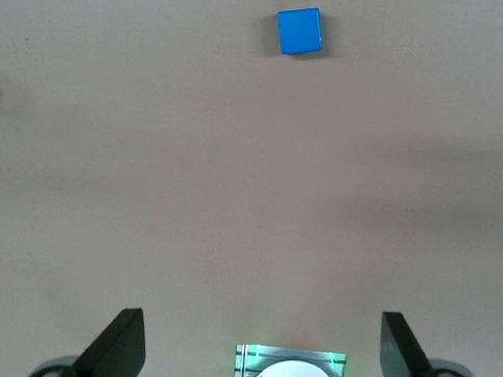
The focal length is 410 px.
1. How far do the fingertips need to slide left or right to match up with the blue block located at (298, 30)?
Probably 0.8 in to the right.
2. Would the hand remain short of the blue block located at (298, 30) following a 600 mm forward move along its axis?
no
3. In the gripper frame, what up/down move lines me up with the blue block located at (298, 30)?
Go 7.7 in up.
